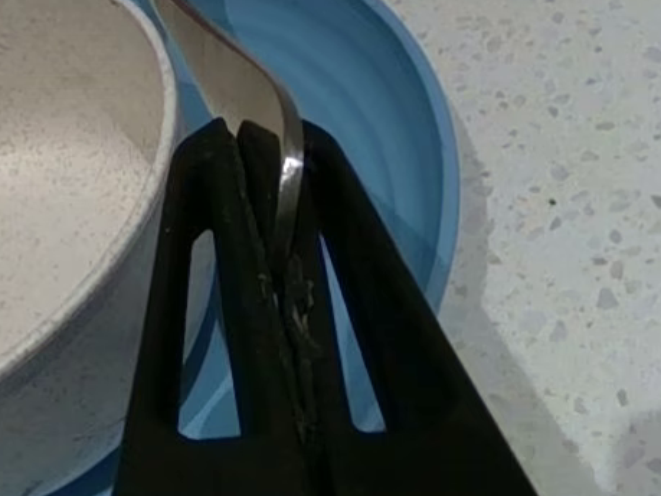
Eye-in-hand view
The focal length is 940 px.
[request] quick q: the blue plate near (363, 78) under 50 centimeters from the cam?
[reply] Yes
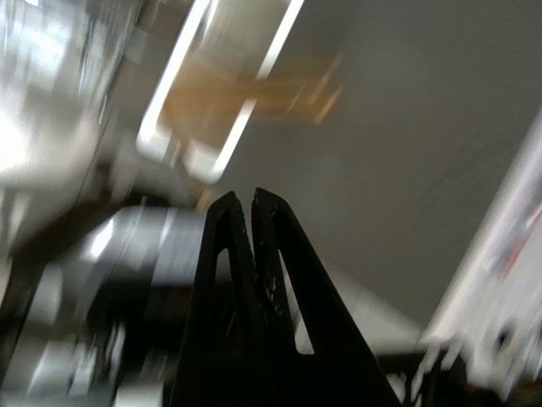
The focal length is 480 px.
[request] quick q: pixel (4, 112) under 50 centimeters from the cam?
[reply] No
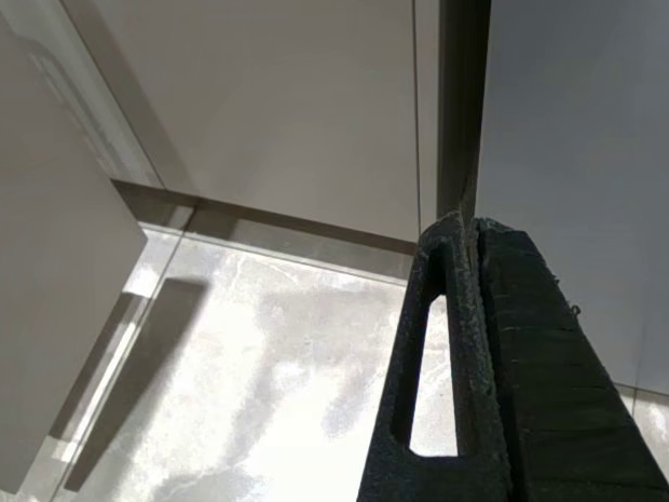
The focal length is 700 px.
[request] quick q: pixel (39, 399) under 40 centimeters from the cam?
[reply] No
